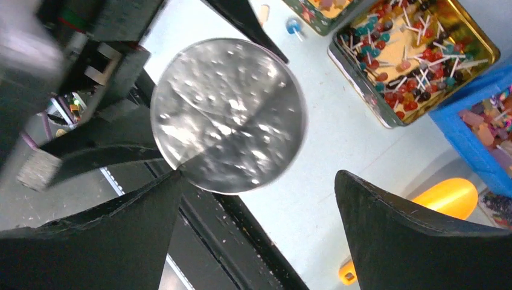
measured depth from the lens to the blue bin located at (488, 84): 32.2 cm.
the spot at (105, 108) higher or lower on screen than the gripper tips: Higher.
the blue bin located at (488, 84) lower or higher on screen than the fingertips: Higher.
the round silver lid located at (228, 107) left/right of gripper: Left.
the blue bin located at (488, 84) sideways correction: Right 28.9 cm.
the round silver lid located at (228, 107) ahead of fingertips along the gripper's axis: 1.9 cm.
